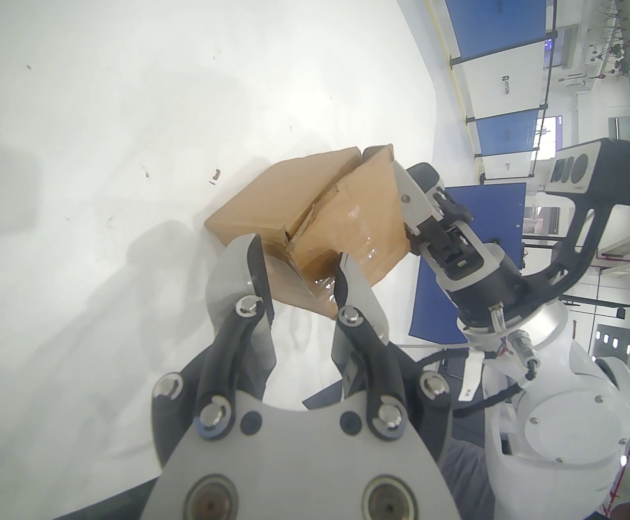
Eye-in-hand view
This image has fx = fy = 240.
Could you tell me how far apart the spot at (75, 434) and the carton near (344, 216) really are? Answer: 7.3 in
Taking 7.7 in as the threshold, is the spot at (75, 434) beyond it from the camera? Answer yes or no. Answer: no
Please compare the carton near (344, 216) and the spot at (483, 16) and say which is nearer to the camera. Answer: the carton near (344, 216)
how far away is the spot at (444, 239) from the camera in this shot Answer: 6.2 in
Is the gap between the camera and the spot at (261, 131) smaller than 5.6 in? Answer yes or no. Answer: no
